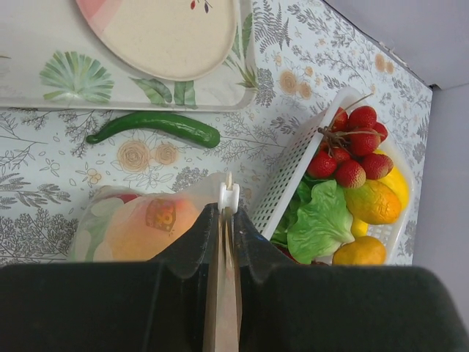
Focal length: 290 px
If the robot picked up the plate at (176, 40), which horizontal direction would it need to carry it to reach the lettuce leaf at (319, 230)?
Answer: Right
Can you tell me which way the gripper should slide sideways to line up with the tray at (56, 65)?
Answer: Left
Along the gripper's pointing axis, does a displacement of 100 millimeters bring the fingertips beyond the plane level with the tray at (56, 65)? Write 1 for yes and 0 for no.
Answer: 0
Up or down in the image: which way must the lettuce leaf move to reach the plate at (176, 40)?
Answer: Up
As seen in the frame, should the tray at (56, 65) be carried up or down to reach the lettuce leaf?
Answer: Down
